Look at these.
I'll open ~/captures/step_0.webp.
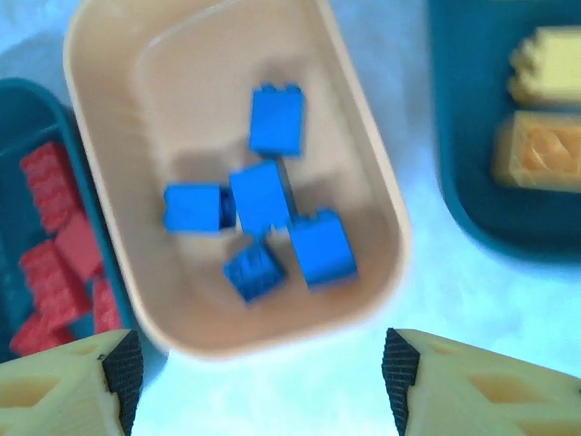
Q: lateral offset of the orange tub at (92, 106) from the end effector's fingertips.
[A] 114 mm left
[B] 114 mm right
A
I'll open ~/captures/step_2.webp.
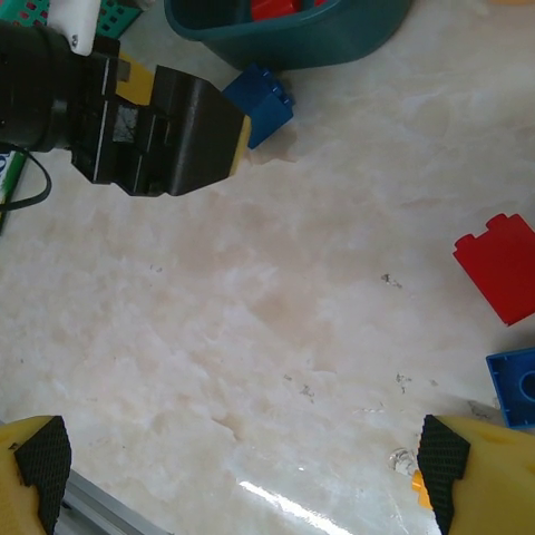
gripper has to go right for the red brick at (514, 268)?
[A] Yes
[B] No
A
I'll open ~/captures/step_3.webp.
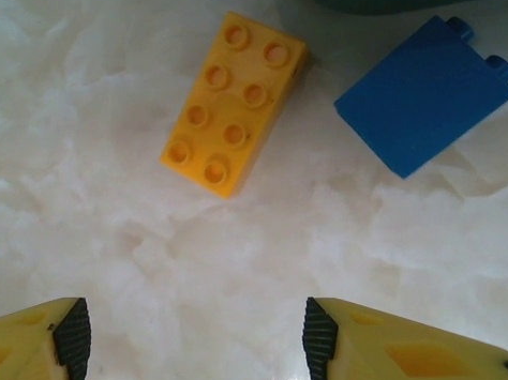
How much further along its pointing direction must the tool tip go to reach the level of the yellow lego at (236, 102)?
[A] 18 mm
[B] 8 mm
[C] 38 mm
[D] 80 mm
D
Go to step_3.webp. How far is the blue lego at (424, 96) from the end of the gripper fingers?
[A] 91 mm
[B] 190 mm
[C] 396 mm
A
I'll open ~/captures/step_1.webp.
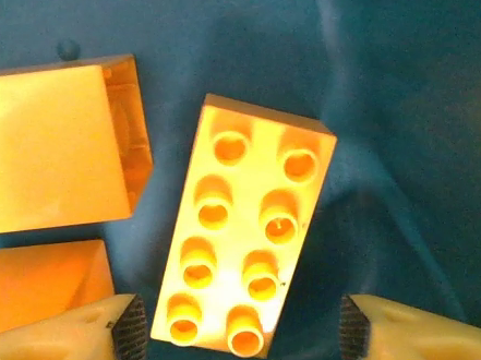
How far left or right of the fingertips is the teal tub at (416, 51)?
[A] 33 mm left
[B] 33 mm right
B
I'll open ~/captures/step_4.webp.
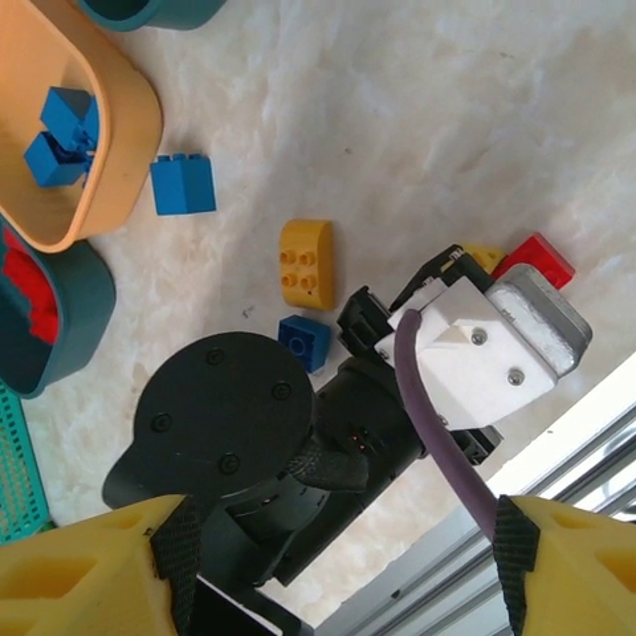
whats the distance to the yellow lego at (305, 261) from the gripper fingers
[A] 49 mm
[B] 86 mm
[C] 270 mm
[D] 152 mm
C
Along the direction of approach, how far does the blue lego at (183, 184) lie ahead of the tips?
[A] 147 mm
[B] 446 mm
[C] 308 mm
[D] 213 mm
C
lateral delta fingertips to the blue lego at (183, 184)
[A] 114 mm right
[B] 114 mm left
B
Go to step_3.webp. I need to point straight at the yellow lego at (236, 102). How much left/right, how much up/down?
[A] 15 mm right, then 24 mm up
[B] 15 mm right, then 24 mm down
A
